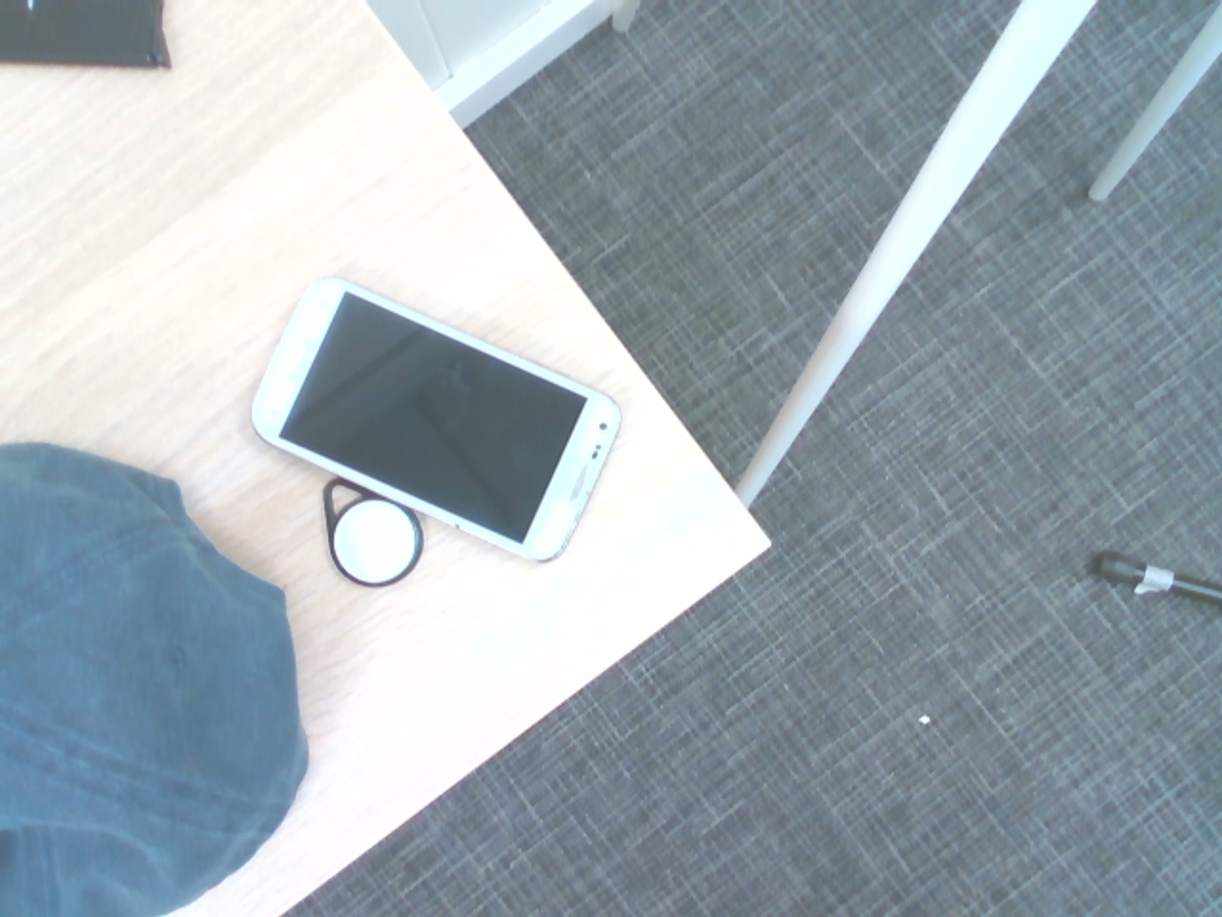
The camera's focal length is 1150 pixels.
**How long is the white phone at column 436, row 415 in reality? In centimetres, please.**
12.7

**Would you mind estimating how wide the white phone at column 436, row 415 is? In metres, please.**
0.067

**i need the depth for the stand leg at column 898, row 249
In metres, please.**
0.651

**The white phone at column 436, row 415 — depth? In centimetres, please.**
43.1

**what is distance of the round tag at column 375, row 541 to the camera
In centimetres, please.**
43.3

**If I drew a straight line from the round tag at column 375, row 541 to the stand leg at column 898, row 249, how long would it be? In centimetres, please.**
36.3

